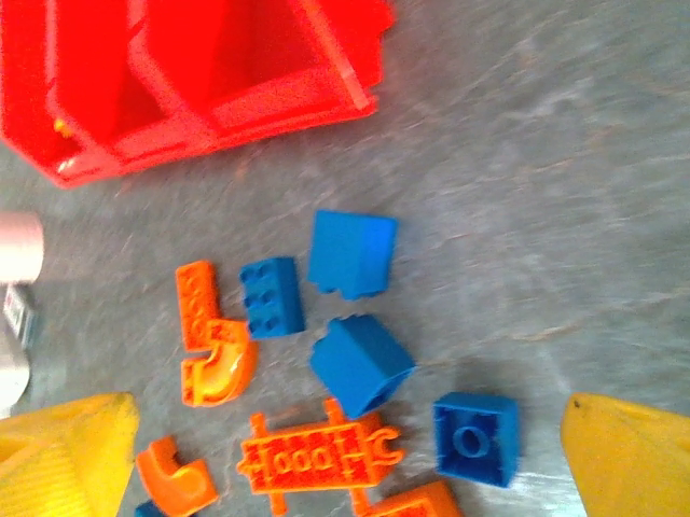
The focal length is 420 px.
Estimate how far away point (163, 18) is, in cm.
23.2
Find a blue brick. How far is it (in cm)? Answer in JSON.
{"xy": [478, 425], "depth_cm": 18.0}
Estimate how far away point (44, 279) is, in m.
0.52
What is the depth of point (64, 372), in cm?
48.7
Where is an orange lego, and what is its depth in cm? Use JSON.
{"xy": [214, 379], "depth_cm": 30.0}
